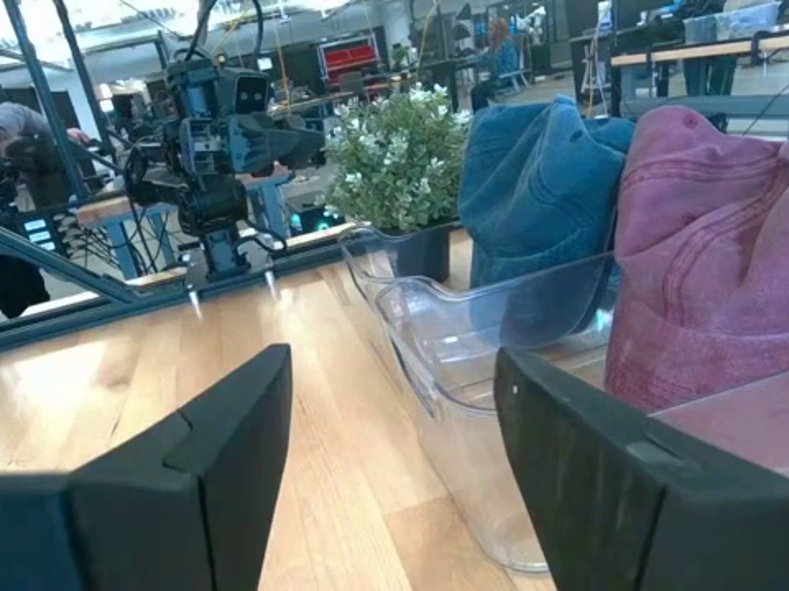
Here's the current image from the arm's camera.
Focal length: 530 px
Q1. The maroon hat seen at column 755, row 261 — depth? Answer in centimetres. Just the number.
A1. 27.1

Q2. What's the horizontal offset of the maroon hat seen at column 755, row 261 from the tool tip in this view? Answer in centimetres.
A2. 20.3 to the right

Q3. Operator question: is the blue hat seen at column 539, row 181 to the gripper's left in this view?
A3. No.

Q4. Where along the depth axis is the blue hat seen at column 539, row 181, counting from the camera? Answer in centimetres. Just the number.
A4. 36.7

